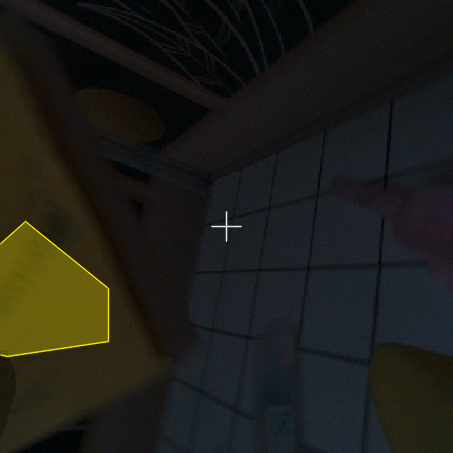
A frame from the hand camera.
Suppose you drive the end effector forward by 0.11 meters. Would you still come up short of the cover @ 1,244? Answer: nope
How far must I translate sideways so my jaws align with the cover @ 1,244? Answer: The lateral offset of the cover @ 1,244 from the gripper fingertips is 0.088 meters to the left.
